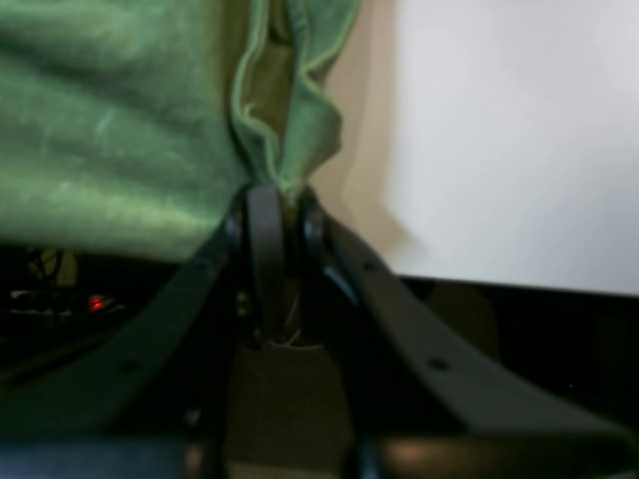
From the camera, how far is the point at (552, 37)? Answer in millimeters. 130 mm
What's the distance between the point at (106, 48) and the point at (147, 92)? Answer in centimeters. 1.8 cm
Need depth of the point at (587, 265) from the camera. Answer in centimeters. 12.9 cm
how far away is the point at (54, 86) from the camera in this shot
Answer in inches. 4.4 in
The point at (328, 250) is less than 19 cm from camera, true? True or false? true
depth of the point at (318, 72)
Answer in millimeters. 116 mm
